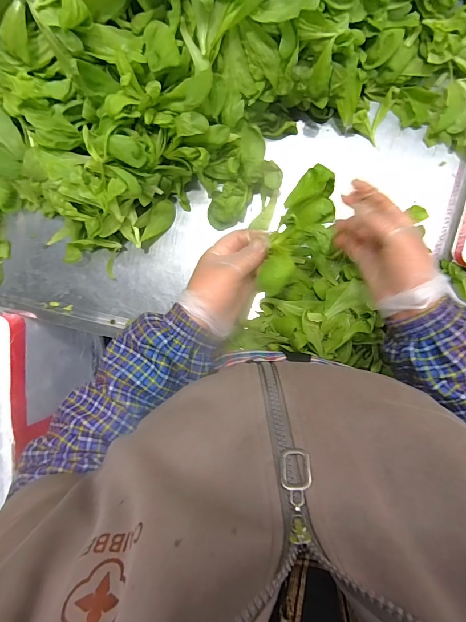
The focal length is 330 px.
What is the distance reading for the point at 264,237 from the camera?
13.49 inches

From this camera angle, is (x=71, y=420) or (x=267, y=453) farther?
(x=71, y=420)

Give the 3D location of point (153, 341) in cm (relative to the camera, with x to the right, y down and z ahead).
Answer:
(-7.5, 3.0, 31.8)

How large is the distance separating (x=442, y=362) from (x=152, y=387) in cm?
27.5

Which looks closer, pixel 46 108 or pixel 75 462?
pixel 75 462

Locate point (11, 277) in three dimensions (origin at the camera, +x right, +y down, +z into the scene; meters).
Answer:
(-0.346, -0.052, 0.536)

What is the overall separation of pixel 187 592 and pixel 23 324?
0.473 m

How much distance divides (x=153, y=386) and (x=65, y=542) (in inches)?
5.61

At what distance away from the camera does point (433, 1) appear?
1.253 ft

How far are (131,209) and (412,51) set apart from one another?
1.314 ft

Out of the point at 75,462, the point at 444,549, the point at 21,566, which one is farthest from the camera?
the point at 75,462

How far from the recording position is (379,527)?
0.163 m

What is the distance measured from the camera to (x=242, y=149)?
0.423 m

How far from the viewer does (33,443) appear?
1.129ft

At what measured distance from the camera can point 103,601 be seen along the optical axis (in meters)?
0.167

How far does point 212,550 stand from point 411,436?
13.1 cm

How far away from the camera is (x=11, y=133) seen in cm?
42.2

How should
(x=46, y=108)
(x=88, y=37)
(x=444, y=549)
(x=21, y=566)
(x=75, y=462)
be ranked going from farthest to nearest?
(x=46, y=108) > (x=88, y=37) > (x=75, y=462) > (x=21, y=566) > (x=444, y=549)

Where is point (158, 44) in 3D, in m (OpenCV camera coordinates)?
(-0.077, -0.280, 0.353)

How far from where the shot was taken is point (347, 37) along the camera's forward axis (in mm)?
352

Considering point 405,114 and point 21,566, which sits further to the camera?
point 405,114

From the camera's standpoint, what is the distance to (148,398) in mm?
342

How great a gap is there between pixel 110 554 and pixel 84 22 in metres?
0.459
